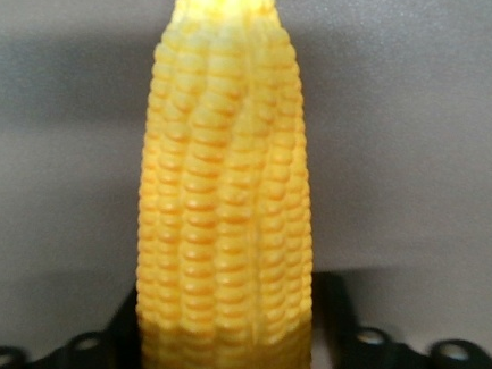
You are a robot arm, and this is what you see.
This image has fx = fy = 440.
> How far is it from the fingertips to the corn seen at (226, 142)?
8.6 cm.
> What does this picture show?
A yellow ear of corn stands out against a plain grey surface, with dark gripper parts at the bottom corners.
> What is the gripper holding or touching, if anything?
It seems to be an ear of corn.
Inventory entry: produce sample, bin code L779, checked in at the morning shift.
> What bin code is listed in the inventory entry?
The bin code is L779.
